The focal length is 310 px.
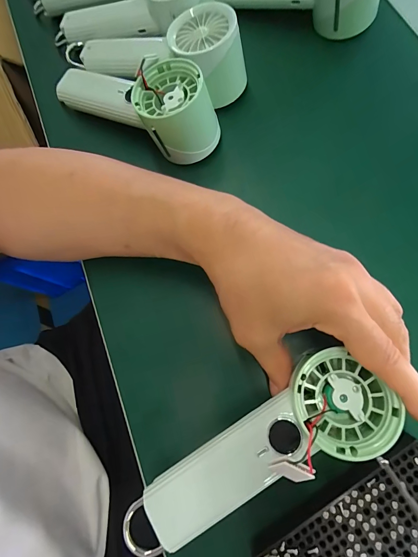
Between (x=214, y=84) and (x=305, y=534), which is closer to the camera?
(x=305, y=534)

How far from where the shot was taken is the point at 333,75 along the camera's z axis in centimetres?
33.1

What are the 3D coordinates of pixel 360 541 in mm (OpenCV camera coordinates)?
(99, 170, 208)

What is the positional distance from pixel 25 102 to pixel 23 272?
60.3 cm

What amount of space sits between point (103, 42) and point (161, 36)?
70 mm

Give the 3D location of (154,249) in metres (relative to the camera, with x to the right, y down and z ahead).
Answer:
(-0.039, -0.022, 0.227)

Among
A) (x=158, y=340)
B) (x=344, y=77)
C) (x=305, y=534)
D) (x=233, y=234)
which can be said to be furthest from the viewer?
(x=344, y=77)

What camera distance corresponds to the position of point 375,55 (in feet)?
1.021

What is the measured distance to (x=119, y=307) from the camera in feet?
0.930

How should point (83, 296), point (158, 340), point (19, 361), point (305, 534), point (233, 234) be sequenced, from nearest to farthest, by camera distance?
1. point (233, 234)
2. point (305, 534)
3. point (158, 340)
4. point (19, 361)
5. point (83, 296)

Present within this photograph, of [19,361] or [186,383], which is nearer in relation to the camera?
[186,383]

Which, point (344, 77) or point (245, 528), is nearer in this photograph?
point (245, 528)

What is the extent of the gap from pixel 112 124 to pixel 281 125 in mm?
185

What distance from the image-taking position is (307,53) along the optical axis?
12.85 inches

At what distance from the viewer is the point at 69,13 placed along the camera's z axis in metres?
0.330

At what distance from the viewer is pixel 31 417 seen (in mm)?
294

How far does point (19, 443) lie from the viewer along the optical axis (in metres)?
0.279

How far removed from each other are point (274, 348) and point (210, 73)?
23.6cm

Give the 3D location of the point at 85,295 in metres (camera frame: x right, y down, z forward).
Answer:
(-0.456, 0.061, 1.173)

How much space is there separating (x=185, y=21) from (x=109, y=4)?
115 mm

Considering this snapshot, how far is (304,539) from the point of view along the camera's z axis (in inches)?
8.40

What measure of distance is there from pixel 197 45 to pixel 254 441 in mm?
315

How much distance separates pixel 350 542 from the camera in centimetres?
20.9
